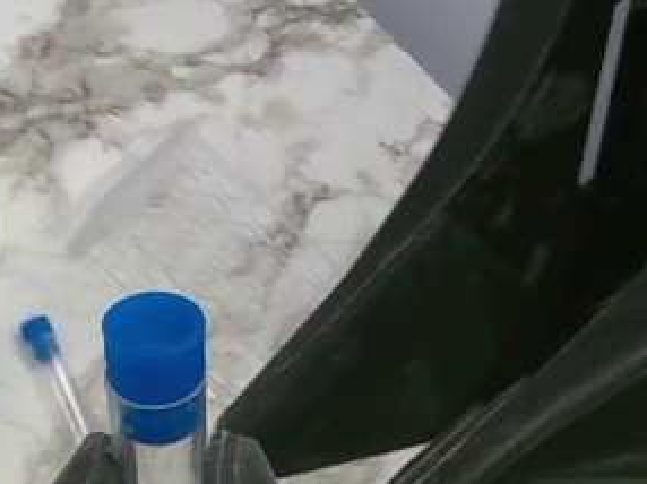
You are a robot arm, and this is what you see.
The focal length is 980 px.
Q1. how long the blue cap in real life
Report lengths in mm. Roughly is fine.
A1. 19 mm

Q2. How wide must the gripper open to fit around the blue cap, in mm? Roughly is fine.
A2. 12 mm

Q3. How far from the camera would you say the thin blue-capped tube is, in mm? Roughly is fine.
A3. 407 mm

Q4. camera to the blue cap distance pls
Report lengths in mm. Roughly is fine.
A4. 116 mm

